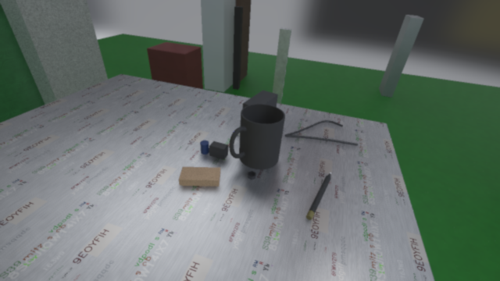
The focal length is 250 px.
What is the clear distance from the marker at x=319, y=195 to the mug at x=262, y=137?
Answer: 11 cm.
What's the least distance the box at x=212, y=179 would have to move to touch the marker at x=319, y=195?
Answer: 17 cm.
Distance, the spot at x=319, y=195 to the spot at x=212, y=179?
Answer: 20 cm.
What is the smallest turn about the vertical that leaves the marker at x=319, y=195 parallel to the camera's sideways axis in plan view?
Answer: 60 deg.
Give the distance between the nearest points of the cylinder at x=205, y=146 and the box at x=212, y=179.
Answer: 6 cm.
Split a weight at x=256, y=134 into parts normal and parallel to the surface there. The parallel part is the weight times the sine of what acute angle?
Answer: 90 deg.
